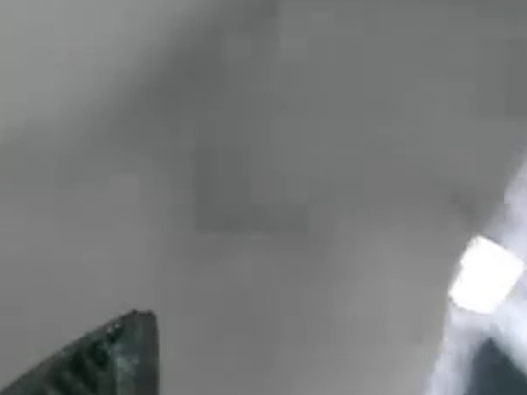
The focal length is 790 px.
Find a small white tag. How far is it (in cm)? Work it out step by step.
Location: (487, 274)
Opposite edges: (466, 311), (501, 248)
Size in pixels = sqrt((501 - 466)^2 + (311 - 248)^2) = 72 px
Real size ≈ 1.6 cm
Depth = focal length * real size / size in pixels = 790 * 1.6 / 72 = 17.6 cm
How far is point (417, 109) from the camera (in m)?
0.164
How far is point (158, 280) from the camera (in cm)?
17.1
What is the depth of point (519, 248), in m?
0.176
